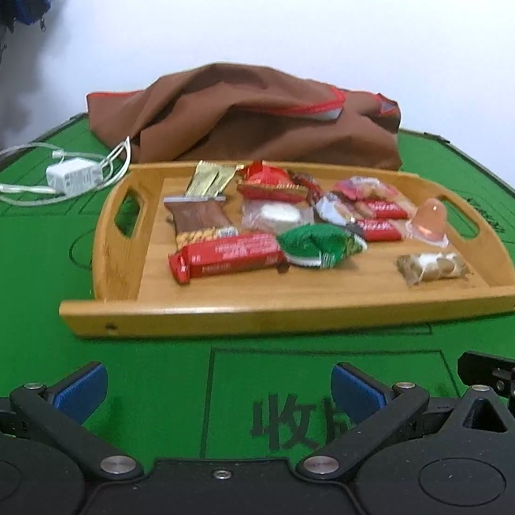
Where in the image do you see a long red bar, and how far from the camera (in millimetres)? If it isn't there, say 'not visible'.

x=226, y=256, 238 mm

